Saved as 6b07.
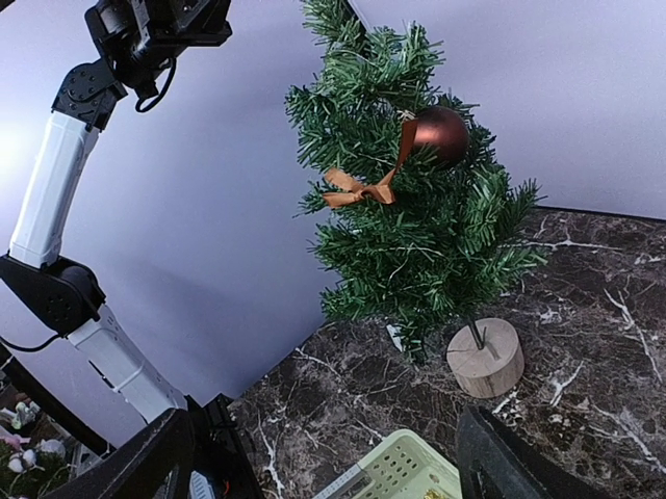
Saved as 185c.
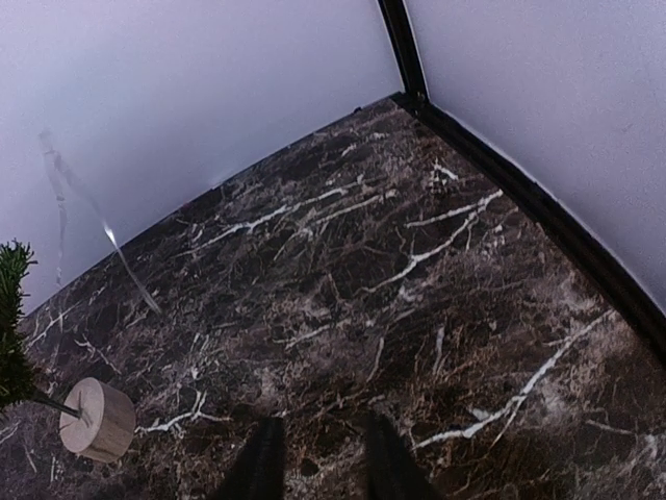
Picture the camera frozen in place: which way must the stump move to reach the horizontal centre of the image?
Right.
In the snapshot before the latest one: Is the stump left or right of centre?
Right.
